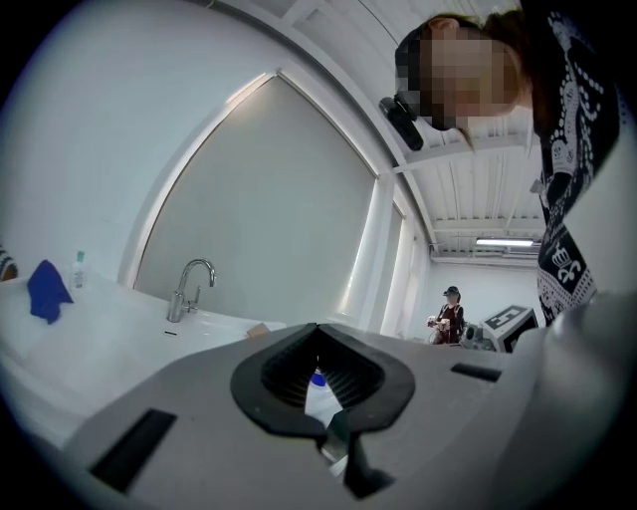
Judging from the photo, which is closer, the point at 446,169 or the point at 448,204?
the point at 446,169

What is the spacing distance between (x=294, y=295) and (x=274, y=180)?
794 millimetres

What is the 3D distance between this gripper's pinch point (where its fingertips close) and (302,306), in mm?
1061

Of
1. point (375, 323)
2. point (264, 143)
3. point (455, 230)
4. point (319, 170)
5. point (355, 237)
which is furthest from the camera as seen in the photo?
point (455, 230)

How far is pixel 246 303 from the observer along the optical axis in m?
0.819

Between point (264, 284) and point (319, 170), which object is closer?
point (264, 284)

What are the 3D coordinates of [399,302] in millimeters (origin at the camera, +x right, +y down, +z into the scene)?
(1314, 783, 2136)

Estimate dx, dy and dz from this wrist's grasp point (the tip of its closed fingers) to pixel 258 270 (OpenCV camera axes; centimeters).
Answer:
(-35.6, 5.3, 75.9)

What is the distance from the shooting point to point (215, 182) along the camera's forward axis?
67.6 cm

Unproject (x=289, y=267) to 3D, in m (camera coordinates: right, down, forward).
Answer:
(-0.185, 0.101, 1.016)

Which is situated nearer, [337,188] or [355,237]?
[337,188]

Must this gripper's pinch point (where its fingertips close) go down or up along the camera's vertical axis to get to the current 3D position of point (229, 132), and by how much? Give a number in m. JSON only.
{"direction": "up", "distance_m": 0.767}

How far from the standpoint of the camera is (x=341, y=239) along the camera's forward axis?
54.24 inches

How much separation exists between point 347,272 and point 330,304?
0.358 metres

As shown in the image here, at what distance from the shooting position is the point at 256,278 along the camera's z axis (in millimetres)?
862

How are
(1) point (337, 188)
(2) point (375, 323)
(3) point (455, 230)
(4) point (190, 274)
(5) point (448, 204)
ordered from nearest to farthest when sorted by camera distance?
(4) point (190, 274)
(1) point (337, 188)
(2) point (375, 323)
(5) point (448, 204)
(3) point (455, 230)

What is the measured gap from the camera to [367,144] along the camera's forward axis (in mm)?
1420

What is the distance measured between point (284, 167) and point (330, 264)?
2.773 ft

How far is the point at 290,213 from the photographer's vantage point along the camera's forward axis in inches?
39.33

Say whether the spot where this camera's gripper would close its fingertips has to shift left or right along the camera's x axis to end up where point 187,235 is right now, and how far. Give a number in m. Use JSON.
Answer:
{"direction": "left", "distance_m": 0.638}

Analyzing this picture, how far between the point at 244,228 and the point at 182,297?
486mm

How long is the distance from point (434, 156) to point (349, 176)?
3.691ft

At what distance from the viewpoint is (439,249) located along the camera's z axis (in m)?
3.335

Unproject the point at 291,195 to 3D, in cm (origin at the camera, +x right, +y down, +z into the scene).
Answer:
(-17.3, -39.4, 99.6)

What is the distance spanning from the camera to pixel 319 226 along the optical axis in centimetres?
118.5

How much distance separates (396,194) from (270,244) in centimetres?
204.2

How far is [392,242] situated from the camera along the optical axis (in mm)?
2178
